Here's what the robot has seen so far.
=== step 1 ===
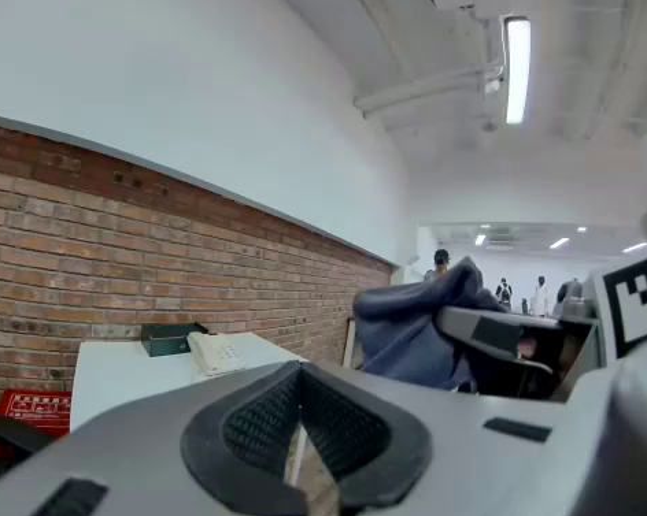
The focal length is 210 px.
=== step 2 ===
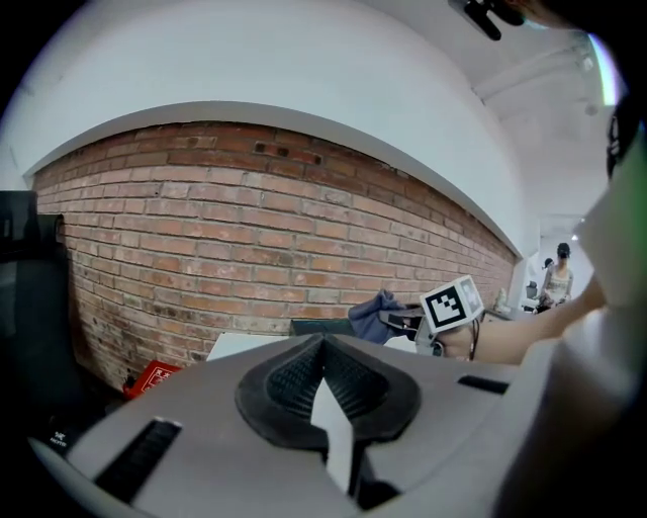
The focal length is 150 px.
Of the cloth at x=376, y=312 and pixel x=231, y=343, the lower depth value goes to the cloth at x=376, y=312.
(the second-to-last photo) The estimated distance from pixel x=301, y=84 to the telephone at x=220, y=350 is 63.7 in.
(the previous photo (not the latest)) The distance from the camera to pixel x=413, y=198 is 130.2 in.
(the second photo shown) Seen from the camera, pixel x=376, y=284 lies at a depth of 23.3 in.
